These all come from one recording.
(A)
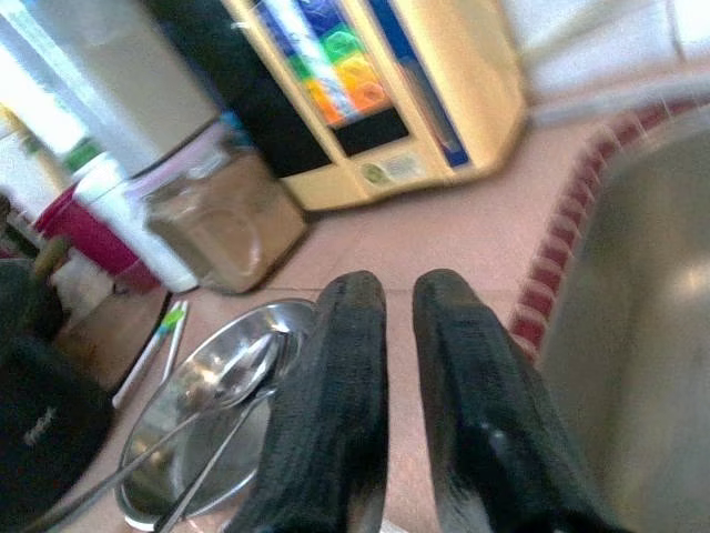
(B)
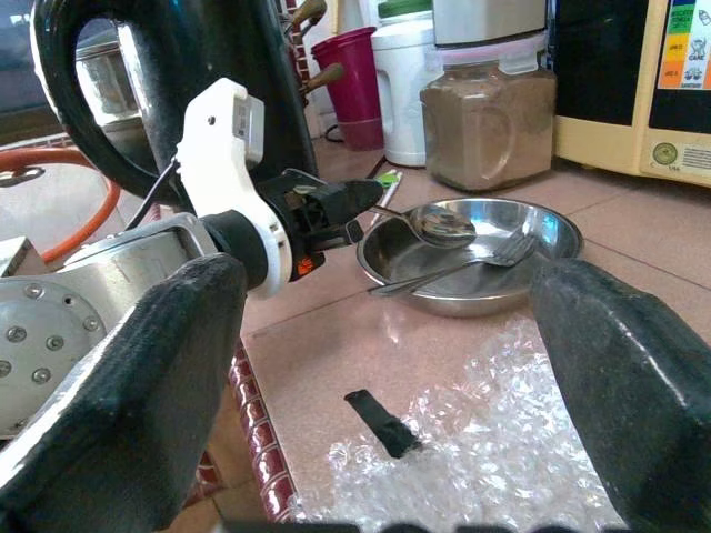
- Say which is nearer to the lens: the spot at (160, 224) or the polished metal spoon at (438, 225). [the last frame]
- That would be the spot at (160, 224).
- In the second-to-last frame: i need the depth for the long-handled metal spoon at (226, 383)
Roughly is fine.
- Around 0.33 m.
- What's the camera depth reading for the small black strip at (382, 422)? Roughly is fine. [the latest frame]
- It's 0.23 m away.
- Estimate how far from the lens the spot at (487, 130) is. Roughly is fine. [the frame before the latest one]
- Maybe 0.32 m.
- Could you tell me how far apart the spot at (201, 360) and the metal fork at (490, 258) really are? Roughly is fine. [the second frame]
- 0.30 m
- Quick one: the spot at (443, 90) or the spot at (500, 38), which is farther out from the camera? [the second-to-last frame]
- I think the spot at (500, 38).
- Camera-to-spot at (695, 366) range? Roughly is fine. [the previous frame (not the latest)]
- The camera is 0.32 m from the spot at (695, 366).
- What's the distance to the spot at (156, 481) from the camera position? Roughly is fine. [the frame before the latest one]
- Somewhere near 0.27 m.
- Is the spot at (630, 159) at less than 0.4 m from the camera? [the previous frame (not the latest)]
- yes
